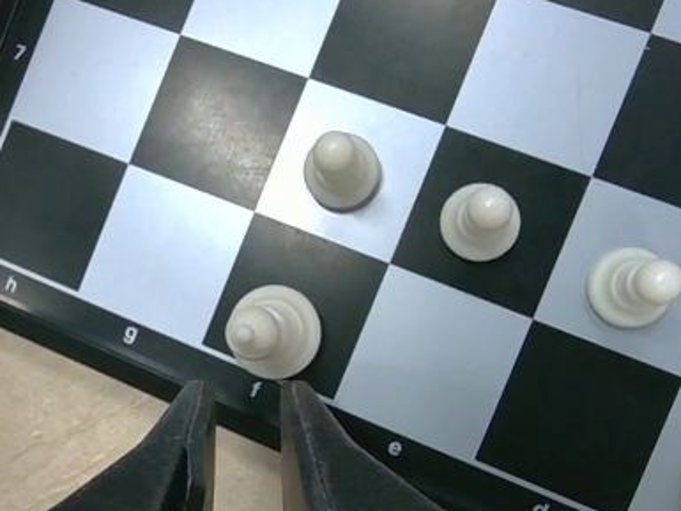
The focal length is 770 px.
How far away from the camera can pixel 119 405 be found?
0.183 meters

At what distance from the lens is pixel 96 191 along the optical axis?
0.173 m

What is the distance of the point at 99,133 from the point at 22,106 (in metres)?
0.021

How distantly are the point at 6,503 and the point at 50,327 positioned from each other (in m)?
0.051

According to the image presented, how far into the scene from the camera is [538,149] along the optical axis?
0.546 ft

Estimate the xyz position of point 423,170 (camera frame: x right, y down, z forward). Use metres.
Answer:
(0.017, -0.018, 0.168)

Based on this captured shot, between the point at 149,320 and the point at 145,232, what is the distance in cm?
2.0

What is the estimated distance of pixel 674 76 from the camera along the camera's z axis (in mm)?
166

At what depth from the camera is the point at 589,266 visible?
6.43 inches

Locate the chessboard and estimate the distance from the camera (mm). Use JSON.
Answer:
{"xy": [552, 76], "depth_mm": 168}

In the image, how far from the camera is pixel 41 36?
0.584 feet

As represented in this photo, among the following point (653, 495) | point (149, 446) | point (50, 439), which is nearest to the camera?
point (149, 446)

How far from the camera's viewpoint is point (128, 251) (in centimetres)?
17.0

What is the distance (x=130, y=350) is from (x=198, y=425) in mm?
59

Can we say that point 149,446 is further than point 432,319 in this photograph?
No

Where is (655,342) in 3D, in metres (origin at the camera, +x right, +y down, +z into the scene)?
(0.063, 0.018, 0.161)

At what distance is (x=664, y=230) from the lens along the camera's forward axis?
0.163 metres

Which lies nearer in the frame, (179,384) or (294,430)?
(294,430)
